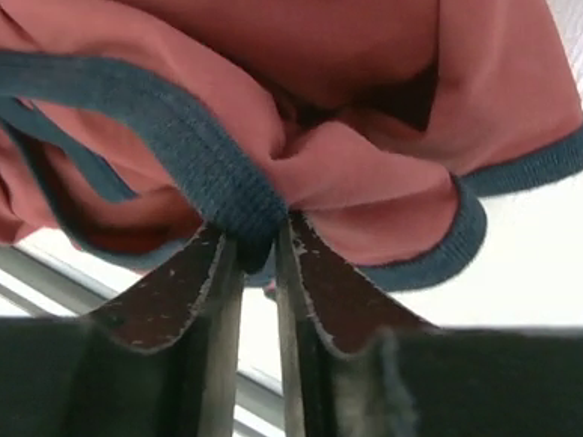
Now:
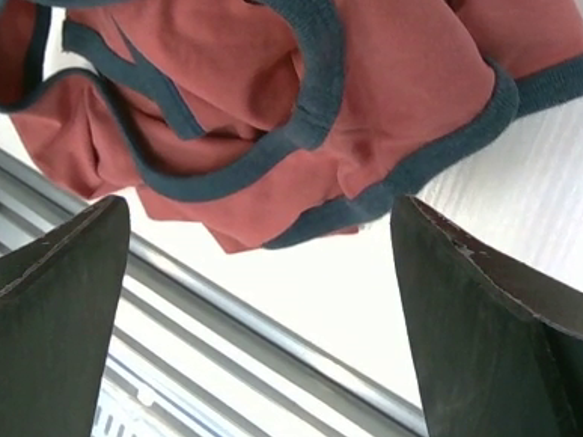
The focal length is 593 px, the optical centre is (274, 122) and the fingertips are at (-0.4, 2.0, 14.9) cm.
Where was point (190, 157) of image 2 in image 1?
[124, 211]
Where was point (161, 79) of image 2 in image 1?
[84, 150]
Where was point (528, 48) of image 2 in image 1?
[519, 132]
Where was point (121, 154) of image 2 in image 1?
[36, 197]
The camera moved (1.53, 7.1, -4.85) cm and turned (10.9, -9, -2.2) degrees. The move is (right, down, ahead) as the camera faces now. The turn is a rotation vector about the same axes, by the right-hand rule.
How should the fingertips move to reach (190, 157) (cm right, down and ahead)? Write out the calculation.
Same point in image 1: (124, 211)
Lens distortion: small
With the camera's turn undone = (124, 211) rotated by (-10.9, 9, 2.2) degrees = (210, 323)
Disparity in y = 323 - 157 = 166 px
Pixels from centre = 323 - 122 = 201 px
Depth = (focal length × move down - pixels from centre × move ahead) / disparity = (593 × 7.1 - 201 × (-4.85)) / 166 = (4210.3 - (-974.85)) / 166 = 5185.15 / 166 = 31.2 cm
Right of the camera = (x - centre x) × depth / focal length = (190 - 274) × 31.2 / 593 = -4.4 cm
Down from the camera = (y - centre y) × depth / focal length = (157 - 122) × 31.2 / 593 = 1.8 cm
From the fingertips = (right, down, depth) - fingertips = (-4.4, 1.8, 31.2) - (-0.4, 2.0, 14.9) = (-4.0, -0.2, 16.3) cm
Is that point where the fingertips would close? no
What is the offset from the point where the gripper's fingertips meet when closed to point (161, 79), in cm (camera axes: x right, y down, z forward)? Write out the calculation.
Same point in image 1: (84, 150)
Lens distortion: small
With the camera's turn undone = (84, 150) rotated by (-10.9, 9, 2.2) degrees = (176, 257)
Disparity in y = 257 - 79 = 178 px
Pixels from centre = 257 - 122 = 135 px
Depth = (focal length × move down - pixels from centre × move ahead) / disparity = (593 × 7.1 - 135 × (-4.85)) / 178 = (4210.3 - (-654.75)) / 178 = 4865.05 / 178 = 27.3 cm
Right of the camera = (x - centre x) × depth / focal length = (161 - 274) × 27.3 / 593 = -5.2 cm
Down from the camera = (y - centre y) × depth / focal length = (79 - 122) × 27.3 / 593 = -2.0 cm
From the fingertips = (right, down, depth) - fingertips = (-5.2, -2.0, 27.3) - (-0.4, 2.0, 14.9) = (-4.8, -4.0, 12.4) cm
Is that point where the fingertips would close? no
